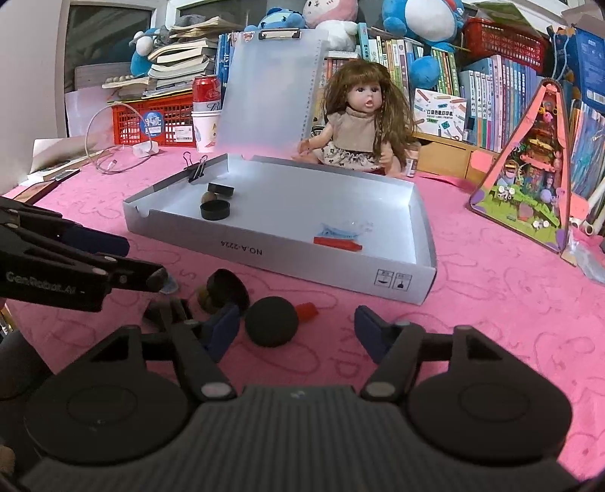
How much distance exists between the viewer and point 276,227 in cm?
29.8

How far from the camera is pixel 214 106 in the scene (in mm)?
567

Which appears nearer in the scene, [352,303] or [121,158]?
[352,303]

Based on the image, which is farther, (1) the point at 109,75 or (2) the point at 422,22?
(1) the point at 109,75

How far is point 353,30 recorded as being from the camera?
0.528 m

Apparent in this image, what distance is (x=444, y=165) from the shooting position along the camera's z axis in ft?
1.761

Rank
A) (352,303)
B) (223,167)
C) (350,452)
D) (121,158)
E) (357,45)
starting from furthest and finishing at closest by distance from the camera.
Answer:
(121,158) → (357,45) → (223,167) → (352,303) → (350,452)

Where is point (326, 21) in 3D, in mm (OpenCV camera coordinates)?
(70, -555, 551)

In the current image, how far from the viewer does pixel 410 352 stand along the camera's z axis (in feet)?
0.234

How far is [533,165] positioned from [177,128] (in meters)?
0.798

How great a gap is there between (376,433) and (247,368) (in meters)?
0.123

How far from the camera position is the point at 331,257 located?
0.680 ft

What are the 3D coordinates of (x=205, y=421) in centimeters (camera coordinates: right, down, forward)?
(-1.8, 3.5, 4.5)

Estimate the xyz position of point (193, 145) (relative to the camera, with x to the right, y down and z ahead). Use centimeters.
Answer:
(-27.7, -25.0, 67.7)

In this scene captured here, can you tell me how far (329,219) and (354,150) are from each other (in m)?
0.260

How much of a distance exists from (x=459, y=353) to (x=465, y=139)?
0.593 m

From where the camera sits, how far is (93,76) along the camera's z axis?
0.586m

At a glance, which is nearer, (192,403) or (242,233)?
(192,403)

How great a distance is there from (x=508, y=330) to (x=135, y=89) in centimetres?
94.9

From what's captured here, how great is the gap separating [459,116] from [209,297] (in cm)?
59.2

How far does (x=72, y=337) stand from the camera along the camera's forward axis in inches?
5.63

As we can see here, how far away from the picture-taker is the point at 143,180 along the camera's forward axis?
0.425 meters

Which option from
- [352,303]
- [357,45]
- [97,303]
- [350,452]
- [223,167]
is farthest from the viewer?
[357,45]
